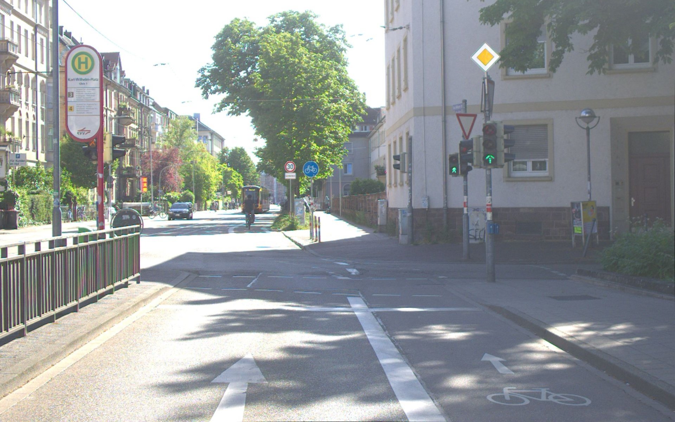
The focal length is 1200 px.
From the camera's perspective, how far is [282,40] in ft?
235

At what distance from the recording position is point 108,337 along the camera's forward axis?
44.3 feet

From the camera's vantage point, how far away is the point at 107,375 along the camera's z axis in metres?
10.6

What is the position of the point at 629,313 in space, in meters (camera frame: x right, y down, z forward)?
(3.71, 1.34, 15.16)

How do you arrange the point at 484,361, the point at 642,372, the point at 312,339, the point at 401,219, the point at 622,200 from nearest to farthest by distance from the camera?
the point at 642,372
the point at 484,361
the point at 312,339
the point at 622,200
the point at 401,219

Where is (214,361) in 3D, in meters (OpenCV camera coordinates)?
(-1.15, 1.47, 11.54)

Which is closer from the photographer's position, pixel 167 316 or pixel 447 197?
pixel 167 316

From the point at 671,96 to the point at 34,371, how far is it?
26.8m

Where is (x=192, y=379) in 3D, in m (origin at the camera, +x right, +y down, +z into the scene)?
(-1.24, 1.49, 10.45)

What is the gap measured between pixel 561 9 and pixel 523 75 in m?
6.16

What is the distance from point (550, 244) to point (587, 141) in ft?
10.3

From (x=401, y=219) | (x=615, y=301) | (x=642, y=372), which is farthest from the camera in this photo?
(x=401, y=219)

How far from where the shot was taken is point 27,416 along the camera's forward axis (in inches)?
339

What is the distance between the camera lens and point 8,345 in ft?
38.7

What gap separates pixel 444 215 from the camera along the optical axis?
36.3m

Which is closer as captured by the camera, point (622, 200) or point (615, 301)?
point (615, 301)

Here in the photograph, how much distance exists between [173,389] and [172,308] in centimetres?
736

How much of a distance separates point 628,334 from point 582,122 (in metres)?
22.5

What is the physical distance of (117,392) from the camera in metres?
9.69

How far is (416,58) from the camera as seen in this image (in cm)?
3914

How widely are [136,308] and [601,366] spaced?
697cm

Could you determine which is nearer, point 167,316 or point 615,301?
point 167,316

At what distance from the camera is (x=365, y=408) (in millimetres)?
8985
